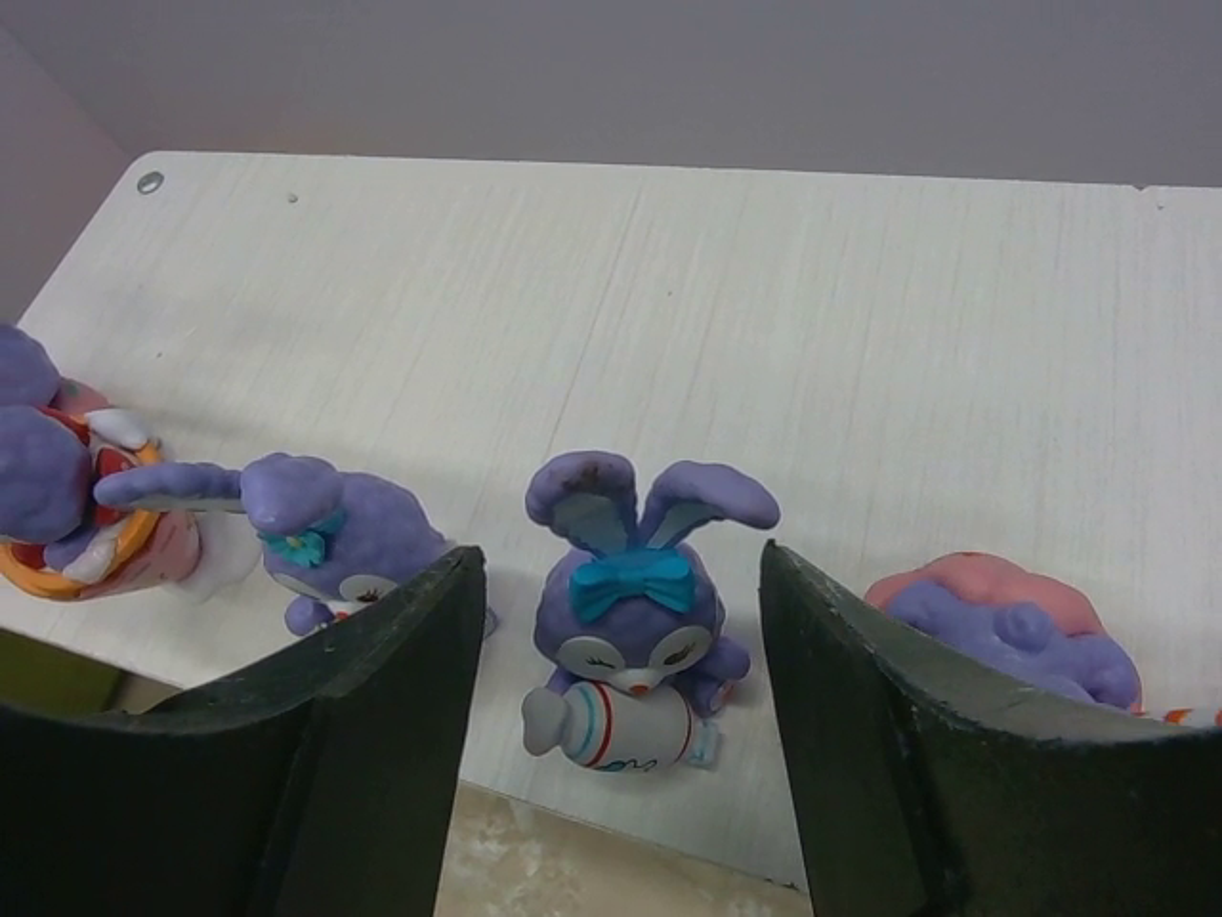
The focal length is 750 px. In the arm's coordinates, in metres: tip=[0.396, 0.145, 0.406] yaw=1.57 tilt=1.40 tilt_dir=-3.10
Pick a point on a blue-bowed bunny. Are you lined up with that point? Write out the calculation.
Blue-bowed bunny: at (640, 608)
Where the gripper would land if lowered vertically: (658, 624)
Offset right in the image ~ 0.007 m (as if seen from straight overhead; perspective puts the point's pixel left of the landing spot)
Offset up in the image ~ -0.014 m (as if seen from straight overhead; perspective puts the point's pixel above the landing spot)
Image right, in the arm's axes = (cos(yaw), sin(yaw)) = (cos(1.57), sin(1.57)) = (0.001, 1.000)
Image up, in the arm's axes = (-sin(yaw), cos(yaw)) = (-1.000, 0.001)
Move = offset right * image right + offset up * image up = 0.007 * (0.001, 1.000) + (-0.014) * (-1.000, 0.001) = (0.014, 0.007) m
Goal = tip + move = (0.396, 0.145) + (0.014, 0.007) = (0.410, 0.152) m
Length of the move = sqrt(0.014**2 + 0.007**2) = 0.016 m
Lined up (within 0.02 m)? 0.016 < 0.02, so yes
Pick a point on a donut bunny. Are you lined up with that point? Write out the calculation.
Donut bunny: at (1016, 631)
Where the gripper would land if lowered vertically: (658, 624)
Offset right in the image ~ 0.071 m
Offset up in the image ~ -0.018 m
Image right, in the arm's axes = (cos(yaw), sin(yaw)) = (cos(1.57), sin(1.57)) = (0.001, 1.000)
Image up, in the arm's axes = (-sin(yaw), cos(yaw)) = (-1.000, 0.001)
Move = offset right * image right + offset up * image up = 0.071 * (0.001, 1.000) + (-0.018) * (-1.000, 0.001) = (0.018, 0.071) m
Goal = tip + move = (0.396, 0.145) + (0.018, 0.071) = (0.414, 0.216) m
Length of the move = sqrt(0.018**2 + 0.071**2) = 0.073 m
Lined up (within 0.02 m)? 0.073 >= 0.02, so no
